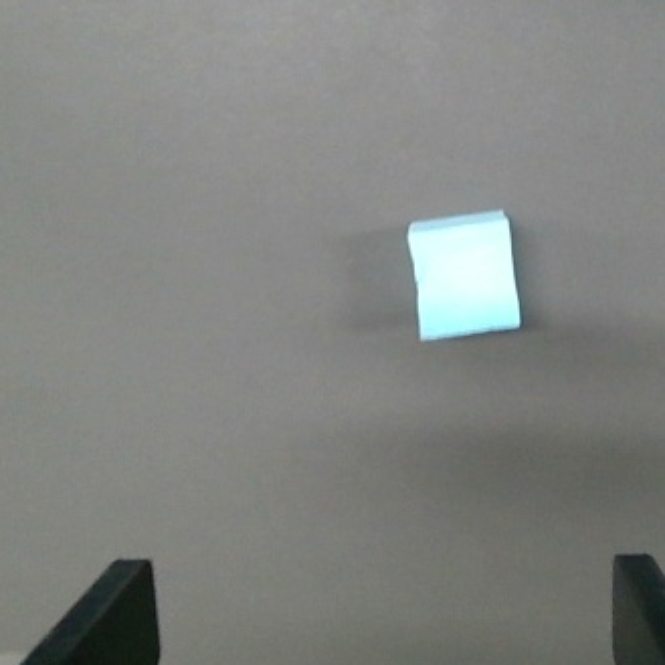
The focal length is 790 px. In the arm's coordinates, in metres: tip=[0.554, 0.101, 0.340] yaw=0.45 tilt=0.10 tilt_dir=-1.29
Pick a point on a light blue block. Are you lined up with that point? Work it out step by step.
Light blue block: at (463, 267)
Where the gripper would land: (428, 321)
Error right in the picture ≈ 0.021 m
Error up in the picture ≈ 0.032 m
Picture right, in the arm's axes = (cos(yaw), sin(yaw)) = (cos(0.45), sin(0.45)) = (0.900, 0.435)
Picture up, in the arm's axes = (-sin(yaw), cos(yaw)) = (-0.435, 0.900)
Move = error right × picture right + error up × picture up = 0.021 × (0.900, 0.435) + 0.032 × (-0.435, 0.900) = (0.005, 0.038) m
Goal = tip + move = (0.554, 0.101) + (0.005, 0.038) = (0.559, 0.139) m
Distance to move = √(0.005² + 0.038²) = 0.038 m
Lined up (within 0.02 m)? 0.038 ≥ 0.02, so no
